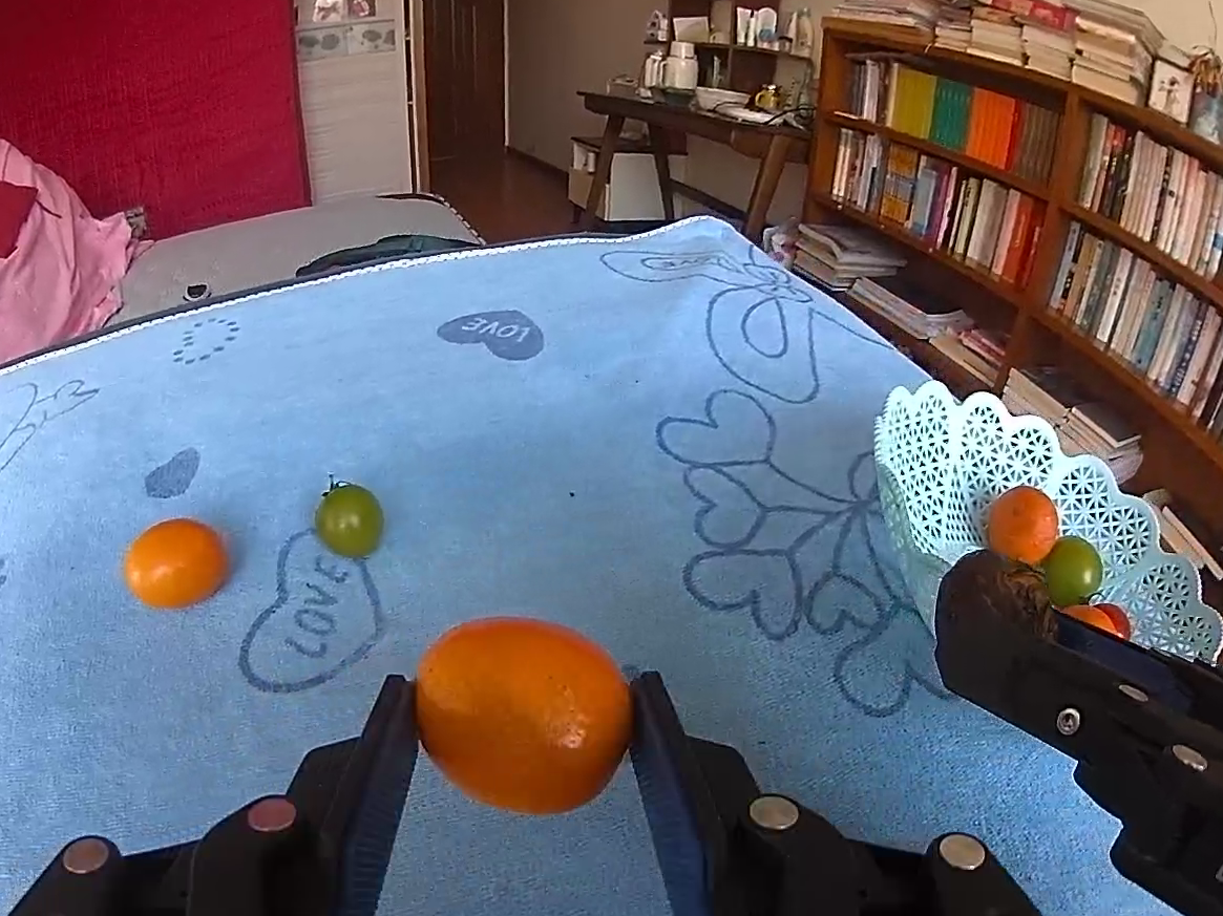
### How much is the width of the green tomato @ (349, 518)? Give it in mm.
30 millimetres

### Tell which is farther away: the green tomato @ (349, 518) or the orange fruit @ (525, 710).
the green tomato

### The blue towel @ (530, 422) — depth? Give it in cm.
33.7 centimetres

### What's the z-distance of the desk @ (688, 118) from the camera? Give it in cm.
171.2 centimetres

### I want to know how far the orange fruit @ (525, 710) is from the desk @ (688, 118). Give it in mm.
2149 millimetres

